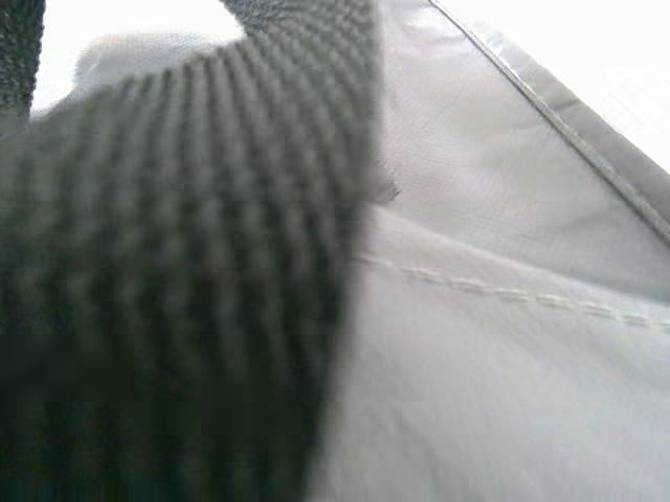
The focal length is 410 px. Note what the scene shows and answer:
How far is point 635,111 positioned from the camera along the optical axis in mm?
249

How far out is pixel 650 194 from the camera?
23.1 cm

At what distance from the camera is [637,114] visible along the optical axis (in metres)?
0.249

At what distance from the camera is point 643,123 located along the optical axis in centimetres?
24.7

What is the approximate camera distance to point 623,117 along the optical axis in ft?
0.830

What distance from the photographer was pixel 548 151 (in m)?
0.264

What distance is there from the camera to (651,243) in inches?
8.68

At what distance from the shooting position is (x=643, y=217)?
22.7 cm
